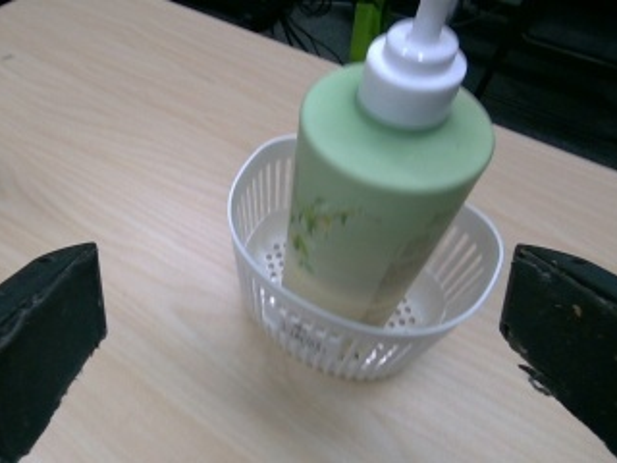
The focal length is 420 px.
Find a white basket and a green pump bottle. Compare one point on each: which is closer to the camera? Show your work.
White basket: pixel (261, 280), depth ≈ 23.3 cm
Green pump bottle: pixel (382, 193), depth ≈ 15.4 cm
Compare the depths: 15.4 < 23.3
Closer to the camera: green pump bottle
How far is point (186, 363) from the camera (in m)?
0.296
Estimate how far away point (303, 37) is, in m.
1.748
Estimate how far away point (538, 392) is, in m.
0.289
